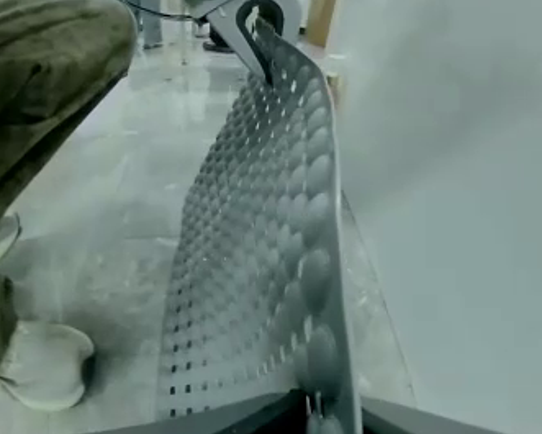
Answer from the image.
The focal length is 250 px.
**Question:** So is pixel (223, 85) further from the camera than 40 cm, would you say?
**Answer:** yes

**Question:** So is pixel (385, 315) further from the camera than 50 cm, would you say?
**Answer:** no

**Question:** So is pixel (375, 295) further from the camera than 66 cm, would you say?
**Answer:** no

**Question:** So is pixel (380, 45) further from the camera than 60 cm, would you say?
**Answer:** no

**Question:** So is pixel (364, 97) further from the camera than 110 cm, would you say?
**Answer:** no

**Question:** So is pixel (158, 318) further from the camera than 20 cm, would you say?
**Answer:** yes

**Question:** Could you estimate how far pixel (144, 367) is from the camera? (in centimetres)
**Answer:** around 28.8 cm

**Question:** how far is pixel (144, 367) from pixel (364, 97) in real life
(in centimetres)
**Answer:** around 60.0 cm

